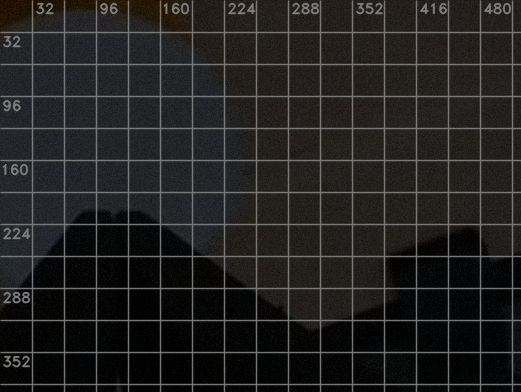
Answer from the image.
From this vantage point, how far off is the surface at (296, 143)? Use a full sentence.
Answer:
The surface at (296, 143) appears at a camera distance of 210 millimeters.
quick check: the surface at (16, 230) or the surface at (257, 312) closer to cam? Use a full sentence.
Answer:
Between the surface at (16, 230) and the surface at (257, 312), the one more in the foreground is the surface at (257, 312).
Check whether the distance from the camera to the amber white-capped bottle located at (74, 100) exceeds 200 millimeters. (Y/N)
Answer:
N
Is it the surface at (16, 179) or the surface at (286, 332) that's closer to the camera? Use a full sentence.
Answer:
Between the surface at (16, 179) and the surface at (286, 332), the lens is nearest to the surface at (286, 332).
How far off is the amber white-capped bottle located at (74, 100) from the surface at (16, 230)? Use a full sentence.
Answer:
A string stretched from the surface at (16, 230) to the amber white-capped bottle located at (74, 100) would measure 21 millimeters.
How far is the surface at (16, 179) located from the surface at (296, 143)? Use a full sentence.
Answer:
The straight-line distance between the surface at (16, 179) and the surface at (296, 143) is 109 millimeters.
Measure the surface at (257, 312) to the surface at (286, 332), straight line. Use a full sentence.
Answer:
Measured in 3D, the distance from the surface at (257, 312) to the surface at (286, 332) is 4 millimeters.
